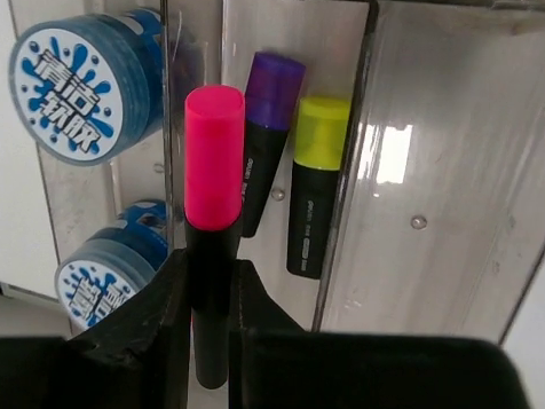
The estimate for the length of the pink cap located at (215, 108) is 4 centimeters.
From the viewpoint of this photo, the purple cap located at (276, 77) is 22 centimeters away.
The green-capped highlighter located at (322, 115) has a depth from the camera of 22 centimeters.
